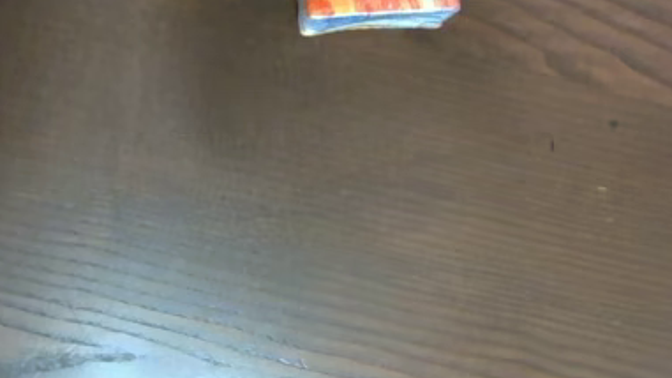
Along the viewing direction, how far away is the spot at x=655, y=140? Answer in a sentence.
The z-distance from the camera to the spot at x=655, y=140 is 33.4 cm.

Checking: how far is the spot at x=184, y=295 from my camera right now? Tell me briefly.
The depth of the spot at x=184, y=295 is 27.7 cm.

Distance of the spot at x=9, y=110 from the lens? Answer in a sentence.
Relative to the camera, the spot at x=9, y=110 sits at a depth of 25.8 cm.

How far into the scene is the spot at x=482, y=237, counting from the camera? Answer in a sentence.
The image puts the spot at x=482, y=237 at a depth of 31.2 cm.

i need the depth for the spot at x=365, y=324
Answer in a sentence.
In this image, the depth of the spot at x=365, y=324 is roughly 29.8 cm.

